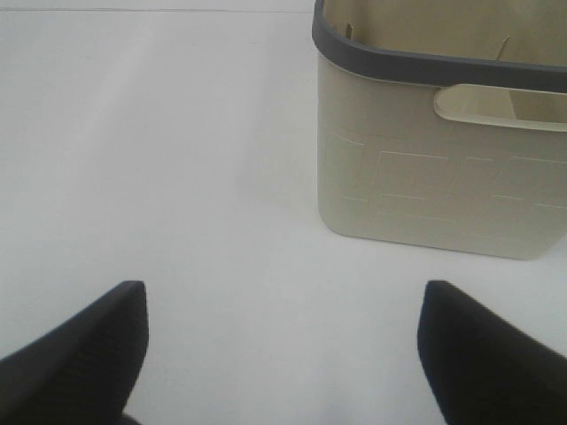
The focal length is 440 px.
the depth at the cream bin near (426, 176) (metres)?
0.33 metres.
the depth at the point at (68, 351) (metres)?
0.08 metres.
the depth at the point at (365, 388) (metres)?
0.33 metres.
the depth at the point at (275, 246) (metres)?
0.41 metres.
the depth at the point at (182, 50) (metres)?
0.62 metres.
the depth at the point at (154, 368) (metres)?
0.34 metres.
